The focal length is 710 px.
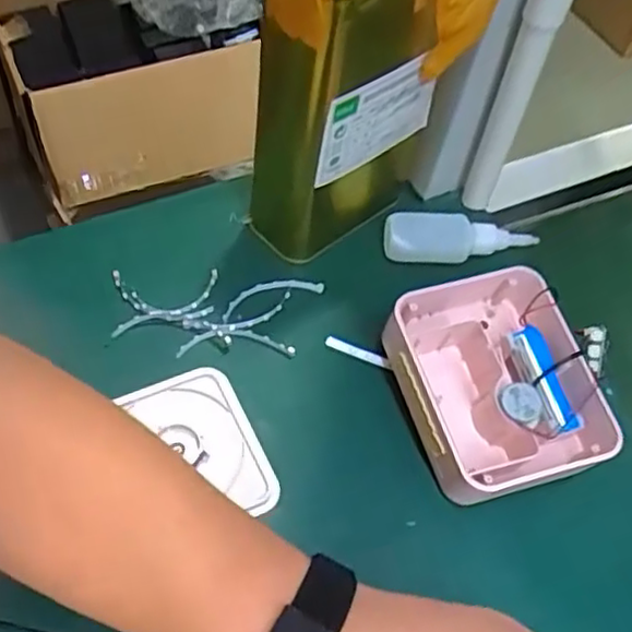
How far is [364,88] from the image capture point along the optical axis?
416 millimetres

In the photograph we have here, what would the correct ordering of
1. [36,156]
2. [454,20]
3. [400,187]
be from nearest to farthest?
[454,20] → [400,187] → [36,156]

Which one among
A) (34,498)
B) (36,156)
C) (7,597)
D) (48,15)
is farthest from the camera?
(48,15)

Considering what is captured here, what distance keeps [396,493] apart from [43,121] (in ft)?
3.278

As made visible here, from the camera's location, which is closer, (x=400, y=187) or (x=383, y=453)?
(x=383, y=453)

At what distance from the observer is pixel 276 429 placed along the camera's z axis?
464 mm

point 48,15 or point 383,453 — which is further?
point 48,15

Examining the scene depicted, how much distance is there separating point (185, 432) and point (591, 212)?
42.7cm

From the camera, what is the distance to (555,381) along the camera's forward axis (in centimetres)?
44.0

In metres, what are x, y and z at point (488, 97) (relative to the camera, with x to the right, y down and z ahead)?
(0.110, -0.141, 0.496)

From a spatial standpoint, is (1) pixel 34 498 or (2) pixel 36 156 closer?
(1) pixel 34 498

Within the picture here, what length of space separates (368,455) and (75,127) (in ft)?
3.189

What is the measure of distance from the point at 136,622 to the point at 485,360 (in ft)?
0.841

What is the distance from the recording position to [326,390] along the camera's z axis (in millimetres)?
470

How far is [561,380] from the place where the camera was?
438 millimetres

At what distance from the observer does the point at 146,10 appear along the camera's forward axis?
131.8 cm

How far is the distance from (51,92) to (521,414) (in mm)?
976

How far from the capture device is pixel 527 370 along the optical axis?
0.451 meters

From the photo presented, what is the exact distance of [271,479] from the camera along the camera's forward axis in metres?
0.376

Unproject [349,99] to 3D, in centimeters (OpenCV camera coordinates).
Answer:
(1.7, -12.0, 41.5)

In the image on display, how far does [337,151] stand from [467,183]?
137 mm

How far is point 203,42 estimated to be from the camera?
129.5 cm

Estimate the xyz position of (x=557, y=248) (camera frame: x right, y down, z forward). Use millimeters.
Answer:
(197, -53, 624)
